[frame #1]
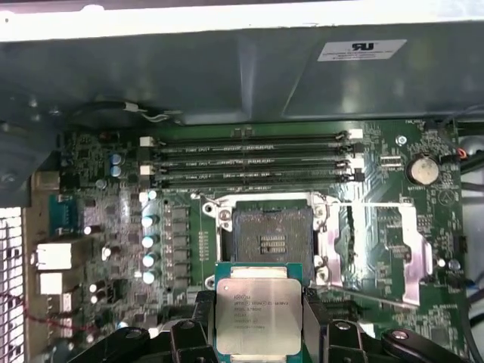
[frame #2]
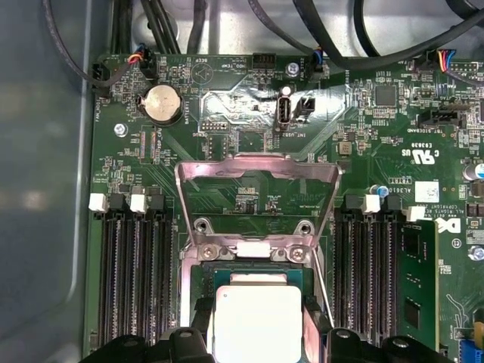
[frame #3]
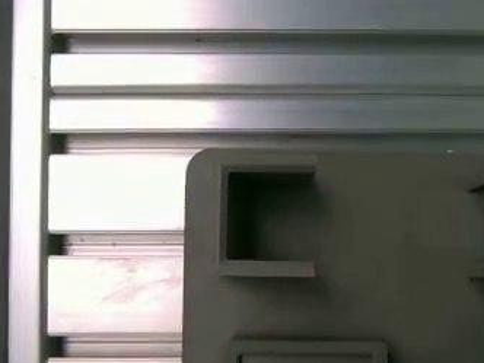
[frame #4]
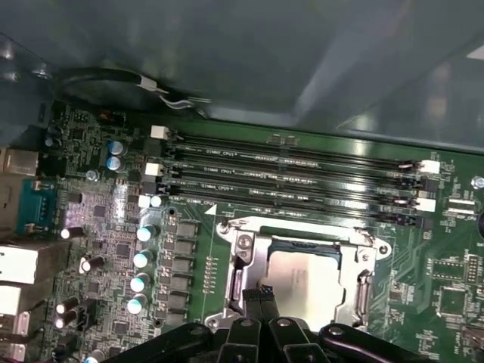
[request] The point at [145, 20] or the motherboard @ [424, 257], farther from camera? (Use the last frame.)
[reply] the motherboard @ [424, 257]
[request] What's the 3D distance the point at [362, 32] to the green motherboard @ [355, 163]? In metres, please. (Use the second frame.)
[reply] approx. 0.08 m
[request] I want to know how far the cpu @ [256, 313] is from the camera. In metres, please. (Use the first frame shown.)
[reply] approx. 0.15 m
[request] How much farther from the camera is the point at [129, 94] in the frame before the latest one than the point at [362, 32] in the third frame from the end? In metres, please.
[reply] 0.07 m
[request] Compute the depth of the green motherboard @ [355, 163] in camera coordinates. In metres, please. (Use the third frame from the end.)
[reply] approx. 0.16 m
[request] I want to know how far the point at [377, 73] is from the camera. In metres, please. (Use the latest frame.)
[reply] approx. 0.09 m
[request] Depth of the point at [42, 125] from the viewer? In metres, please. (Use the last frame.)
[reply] approx. 0.14 m
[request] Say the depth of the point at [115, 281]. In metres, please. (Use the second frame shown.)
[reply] approx. 0.16 m
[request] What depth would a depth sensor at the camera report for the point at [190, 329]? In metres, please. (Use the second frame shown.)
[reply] approx. 0.11 m
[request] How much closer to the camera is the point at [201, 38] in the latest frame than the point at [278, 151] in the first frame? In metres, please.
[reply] 0.13 m
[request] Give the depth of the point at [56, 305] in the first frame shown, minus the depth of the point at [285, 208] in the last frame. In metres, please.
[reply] 0.04 m
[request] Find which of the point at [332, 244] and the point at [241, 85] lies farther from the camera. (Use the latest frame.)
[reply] the point at [332, 244]
